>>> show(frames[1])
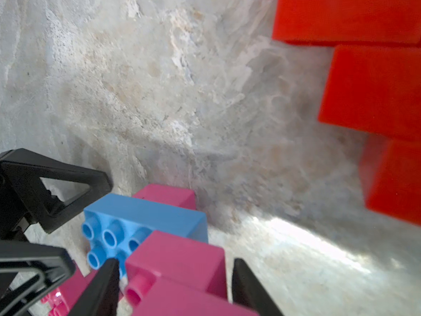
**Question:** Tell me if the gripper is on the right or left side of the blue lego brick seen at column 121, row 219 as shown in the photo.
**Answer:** Right.

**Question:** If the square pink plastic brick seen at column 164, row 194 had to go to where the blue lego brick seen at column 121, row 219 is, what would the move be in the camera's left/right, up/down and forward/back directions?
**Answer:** Left: 1.9 cm, then down: 0.6 cm, then back: 2.2 cm.

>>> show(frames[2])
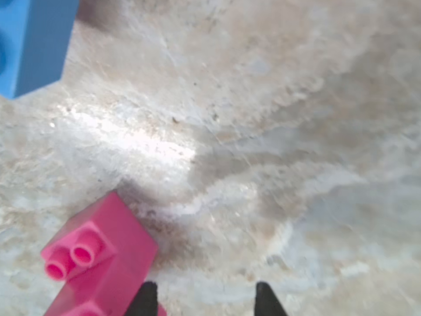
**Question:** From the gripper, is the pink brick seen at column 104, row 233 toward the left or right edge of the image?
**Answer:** Left.

